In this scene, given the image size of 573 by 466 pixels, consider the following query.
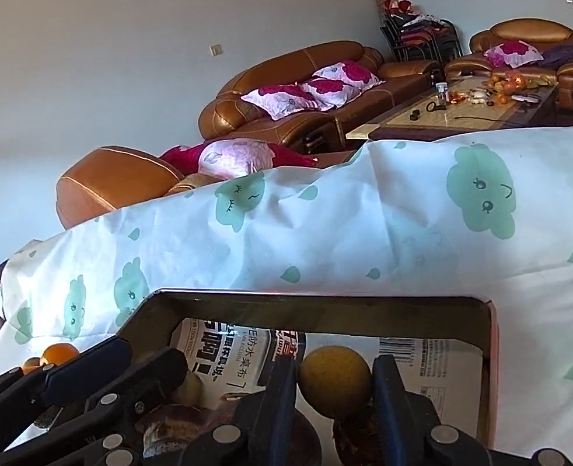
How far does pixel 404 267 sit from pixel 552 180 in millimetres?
115

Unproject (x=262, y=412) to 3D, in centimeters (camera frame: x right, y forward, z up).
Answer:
(-0.7, 8.3, -4.5)

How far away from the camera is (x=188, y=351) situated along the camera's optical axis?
22.0cm

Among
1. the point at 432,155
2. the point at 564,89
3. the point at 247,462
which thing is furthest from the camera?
the point at 564,89

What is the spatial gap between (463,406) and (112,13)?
2.85 m

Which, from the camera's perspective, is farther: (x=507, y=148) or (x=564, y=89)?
(x=564, y=89)

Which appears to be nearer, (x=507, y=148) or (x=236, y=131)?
(x=507, y=148)

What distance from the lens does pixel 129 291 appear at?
0.29 metres

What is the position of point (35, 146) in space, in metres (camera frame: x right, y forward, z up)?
(-1.637, 1.859, 0.602)

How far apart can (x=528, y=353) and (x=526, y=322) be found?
2.1 centimetres

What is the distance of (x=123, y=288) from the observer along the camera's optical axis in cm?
29.6

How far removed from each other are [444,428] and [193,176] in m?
1.26

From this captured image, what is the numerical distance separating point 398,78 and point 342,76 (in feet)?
1.96

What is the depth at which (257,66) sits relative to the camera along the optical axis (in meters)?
2.70

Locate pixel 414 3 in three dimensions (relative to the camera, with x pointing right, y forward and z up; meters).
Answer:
(1.420, 3.497, 2.841)

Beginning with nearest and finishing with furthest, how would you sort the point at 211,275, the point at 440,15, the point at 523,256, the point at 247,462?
the point at 247,462 → the point at 523,256 → the point at 211,275 → the point at 440,15

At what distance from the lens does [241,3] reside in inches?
104.14

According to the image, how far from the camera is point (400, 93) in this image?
262.5 cm

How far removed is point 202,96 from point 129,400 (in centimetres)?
281.9

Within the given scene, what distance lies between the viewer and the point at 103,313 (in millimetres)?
300

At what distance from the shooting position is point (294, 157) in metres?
1.53

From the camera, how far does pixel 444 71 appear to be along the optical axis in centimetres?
297.3

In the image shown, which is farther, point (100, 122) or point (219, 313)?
point (100, 122)
